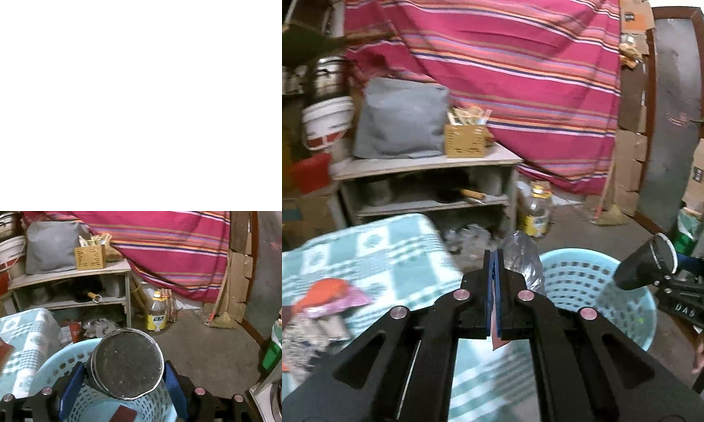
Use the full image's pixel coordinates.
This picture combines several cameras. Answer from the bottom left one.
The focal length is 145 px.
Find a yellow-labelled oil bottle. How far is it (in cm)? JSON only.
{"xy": [156, 316], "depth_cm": 101.7}
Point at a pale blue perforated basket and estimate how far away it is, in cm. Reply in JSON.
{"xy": [44, 377], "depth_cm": 22.9}
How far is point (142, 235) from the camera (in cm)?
88.3
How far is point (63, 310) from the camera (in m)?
1.012
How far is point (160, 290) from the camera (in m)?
1.054
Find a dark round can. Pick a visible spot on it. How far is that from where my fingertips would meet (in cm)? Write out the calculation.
Where the fingertips would meet: at (124, 364), depth ≈ 12.9 cm
Dark round can: at (127, 365), depth ≈ 10.3 cm
Ahead = object depth − fingertip depth = 10.3 − 12.9 = -2.6 cm
Right of the fingertips ≈ 0.2 cm
Down from the fingertips ≈ -0.7 cm
Total distance = √(ahead² + right² + down²) = √((-2.6)² + 0.2² + (-0.7)²) = 2.7 cm
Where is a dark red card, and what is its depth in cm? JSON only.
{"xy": [122, 420], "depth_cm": 35.2}
